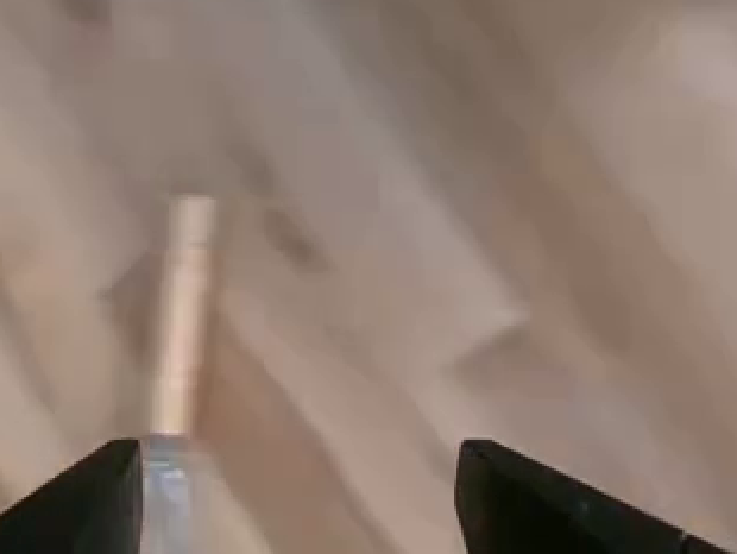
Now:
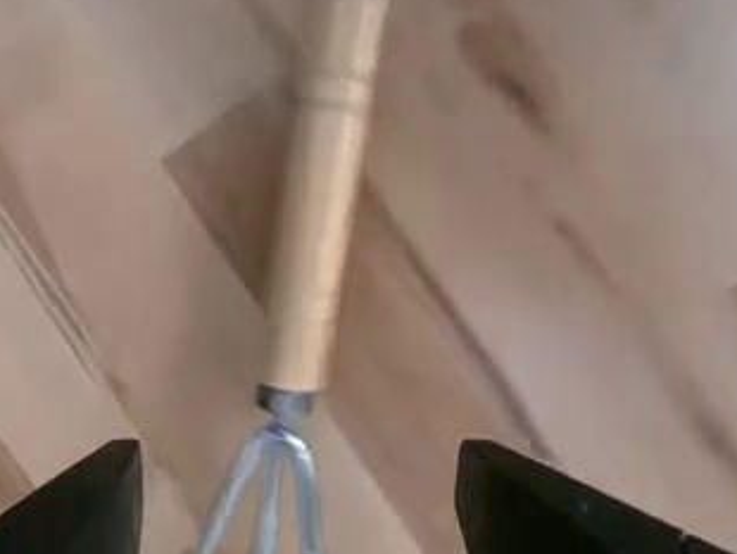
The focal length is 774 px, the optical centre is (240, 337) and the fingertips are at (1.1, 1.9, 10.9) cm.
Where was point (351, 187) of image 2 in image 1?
[201, 309]
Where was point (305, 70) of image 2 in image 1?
[169, 242]
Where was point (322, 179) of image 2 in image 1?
[181, 304]
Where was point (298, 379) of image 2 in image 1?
[171, 427]
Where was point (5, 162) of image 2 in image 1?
[6, 299]
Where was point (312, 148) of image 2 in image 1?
[174, 286]
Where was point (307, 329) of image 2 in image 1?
[177, 396]
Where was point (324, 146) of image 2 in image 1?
[180, 284]
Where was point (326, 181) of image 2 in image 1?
[184, 305]
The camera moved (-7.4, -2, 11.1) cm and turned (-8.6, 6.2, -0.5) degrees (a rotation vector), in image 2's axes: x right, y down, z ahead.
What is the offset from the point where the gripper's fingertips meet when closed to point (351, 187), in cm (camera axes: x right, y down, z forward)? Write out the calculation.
In image 1: (201, 309)
Lens distortion: small
With the camera's turn undone = (201, 309) rotated by (8.6, -6.2, 0.5) degrees = (115, 189)
Shift in x = 115 - 351 = -236 px
Pixels from centre = 115 - 240 = -125 px
Depth = (focal length · move right - pixels from centre · move ahead) / shift = (774 · (-7.4) - (-125) · 11.1) / (-236) = (-5727.6 - (-1387.5)) / (-236) = -4340.1 / (-236) = 18.4 cm
Right of the camera = (x - centre x) · depth / focal length = (351 - 240) · 18.4 / 774 = 2.6 cm
Down from the camera = (y - centre y) · depth / focal length = (187 - 337) · 18.4 / 774 = -3.6 cm
From the fingertips = (right, down, depth) - fingertips = (2.6, -3.6, 18.4) - (1.1, 1.9, 10.9) = (1.5, -5.5, 7.5) cm
Between the fingers? no
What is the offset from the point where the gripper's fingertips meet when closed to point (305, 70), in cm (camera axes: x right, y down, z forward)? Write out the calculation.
In image 1: (169, 242)
Lens distortion: small
With the camera's turn undone = (169, 242) rotated by (8.6, -6.2, 0.5) degrees = (81, 117)
Shift in x = 81 - 305 = -224 px
Pixels from centre = 81 - 240 = -159 px
Depth = (focal length · move right - pixels from centre · move ahead) / shift = (774 · (-7.4) - (-159) · 11.1) / (-224) = (-5727.6 - (-1764.9)) / (-224) = -3962.7 / (-224) = 17.7 cm
Right of the camera = (x - centre x) · depth / focal length = (305 - 240) · 17.7 / 774 = 1.5 cm
Down from the camera = (y - centre y) · depth / focal length = (70 - 337) · 17.7 / 774 = -6.1 cm
From the fingertips = (right, down, depth) - fingertips = (1.5, -6.1, 17.7) - (1.1, 1.9, 10.9) = (0.4, -8.0, 6.8) cm
Between the fingers? no
